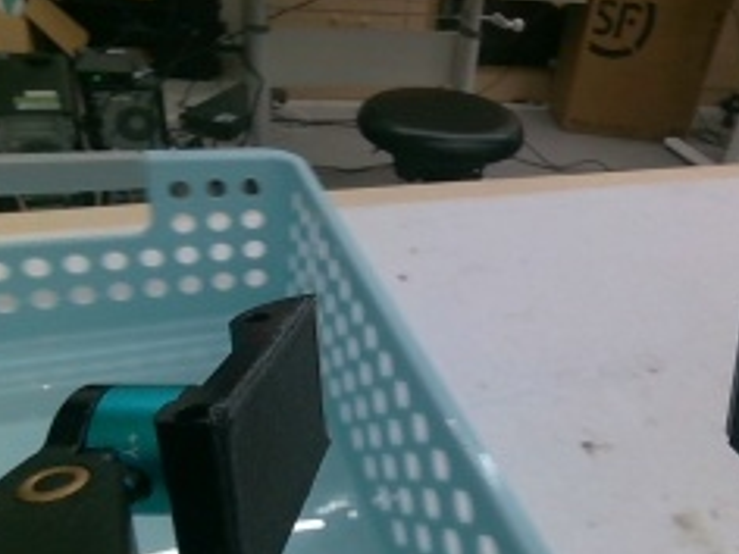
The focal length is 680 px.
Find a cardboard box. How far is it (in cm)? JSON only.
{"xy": [637, 39], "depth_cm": 253.5}
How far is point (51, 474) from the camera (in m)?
0.067
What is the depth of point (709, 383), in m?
0.354
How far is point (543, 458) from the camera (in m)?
0.292
